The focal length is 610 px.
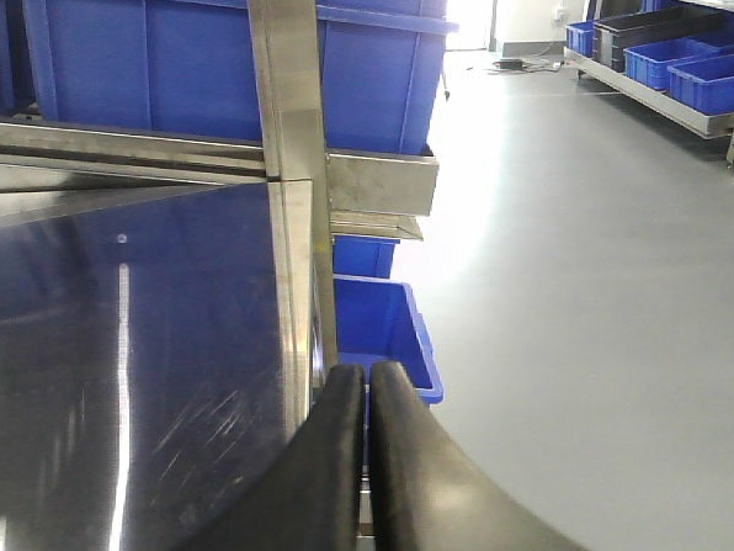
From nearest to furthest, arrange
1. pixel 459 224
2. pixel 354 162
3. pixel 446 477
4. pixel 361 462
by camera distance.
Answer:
pixel 446 477 < pixel 361 462 < pixel 354 162 < pixel 459 224

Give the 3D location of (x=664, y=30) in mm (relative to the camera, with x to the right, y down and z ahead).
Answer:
(1708, -1412, 3507)

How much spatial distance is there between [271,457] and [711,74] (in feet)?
11.255

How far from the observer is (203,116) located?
700 millimetres

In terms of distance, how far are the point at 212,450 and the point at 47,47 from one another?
54.9 cm

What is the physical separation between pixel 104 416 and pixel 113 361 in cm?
4.9

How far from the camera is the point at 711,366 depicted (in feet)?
5.321

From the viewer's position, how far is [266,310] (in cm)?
42.5

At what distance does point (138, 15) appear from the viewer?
64.0 cm

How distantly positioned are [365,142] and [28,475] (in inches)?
20.96

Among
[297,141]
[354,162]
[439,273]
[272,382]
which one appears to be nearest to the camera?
[272,382]

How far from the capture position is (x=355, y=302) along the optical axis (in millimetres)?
1255

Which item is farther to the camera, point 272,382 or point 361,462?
point 272,382

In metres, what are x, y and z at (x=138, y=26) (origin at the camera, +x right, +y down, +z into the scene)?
(-0.244, -0.266, 0.647)

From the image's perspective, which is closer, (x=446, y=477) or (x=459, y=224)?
(x=446, y=477)

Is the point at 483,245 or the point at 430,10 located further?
the point at 483,245

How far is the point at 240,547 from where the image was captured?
62 millimetres

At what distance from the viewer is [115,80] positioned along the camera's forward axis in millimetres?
677

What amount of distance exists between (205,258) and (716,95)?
9.798 feet

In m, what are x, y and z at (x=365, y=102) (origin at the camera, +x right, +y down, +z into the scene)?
(-0.002, -0.203, 0.713)

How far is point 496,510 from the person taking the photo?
0.231 ft

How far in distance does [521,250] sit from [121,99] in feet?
5.667

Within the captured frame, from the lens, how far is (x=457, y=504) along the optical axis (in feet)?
0.235
